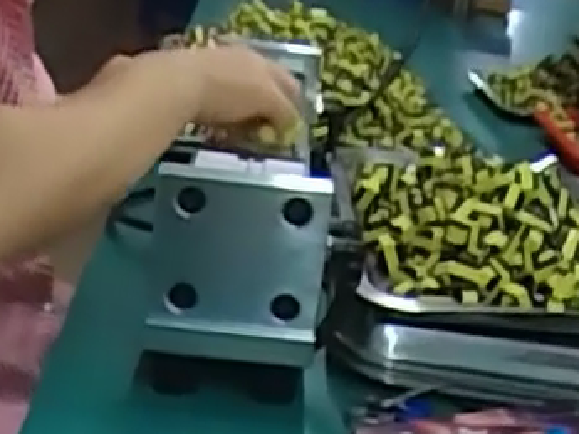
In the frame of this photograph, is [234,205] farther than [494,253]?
No

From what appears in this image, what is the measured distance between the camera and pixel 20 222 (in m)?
0.653

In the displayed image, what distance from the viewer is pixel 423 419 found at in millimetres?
641

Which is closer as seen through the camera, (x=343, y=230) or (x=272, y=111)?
(x=343, y=230)

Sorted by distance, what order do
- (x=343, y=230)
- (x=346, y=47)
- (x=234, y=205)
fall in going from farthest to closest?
1. (x=346, y=47)
2. (x=343, y=230)
3. (x=234, y=205)

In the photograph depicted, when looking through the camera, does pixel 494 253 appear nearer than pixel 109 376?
No

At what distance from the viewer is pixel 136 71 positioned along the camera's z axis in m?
0.826

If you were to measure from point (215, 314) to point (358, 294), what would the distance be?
9.8 centimetres

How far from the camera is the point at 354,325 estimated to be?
69.8 cm

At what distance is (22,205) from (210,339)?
0.440 ft

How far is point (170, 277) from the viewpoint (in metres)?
0.629

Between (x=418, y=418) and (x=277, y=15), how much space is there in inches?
44.40

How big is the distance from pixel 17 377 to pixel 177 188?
32.8cm

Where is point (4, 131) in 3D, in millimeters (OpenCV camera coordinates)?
(-162, -49, 630)

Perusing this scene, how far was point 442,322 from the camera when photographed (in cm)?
70.3

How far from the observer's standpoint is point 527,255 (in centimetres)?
74.2

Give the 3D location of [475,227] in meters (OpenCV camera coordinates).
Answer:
(0.130, 0.007, 0.750)

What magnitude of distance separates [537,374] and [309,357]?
6.30 inches

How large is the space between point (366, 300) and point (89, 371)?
0.575 ft

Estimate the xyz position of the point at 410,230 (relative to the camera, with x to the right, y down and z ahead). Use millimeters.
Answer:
(89, 10, 790)

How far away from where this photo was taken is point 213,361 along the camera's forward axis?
0.651 meters

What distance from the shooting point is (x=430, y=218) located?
2.576 ft

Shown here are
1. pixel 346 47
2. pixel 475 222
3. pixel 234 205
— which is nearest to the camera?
pixel 234 205
